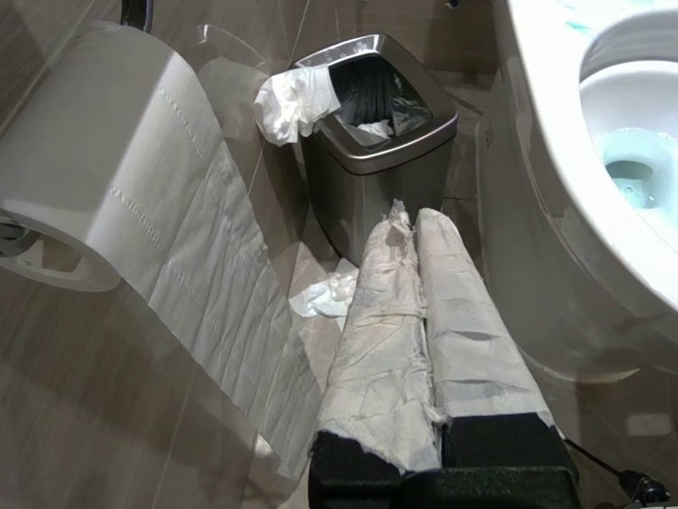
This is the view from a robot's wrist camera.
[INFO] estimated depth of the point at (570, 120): 46.4 cm.
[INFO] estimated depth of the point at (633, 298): 38.4 cm.
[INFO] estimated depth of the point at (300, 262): 90.3 cm.
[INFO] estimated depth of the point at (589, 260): 41.2 cm.
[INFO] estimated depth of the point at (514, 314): 80.3 cm.
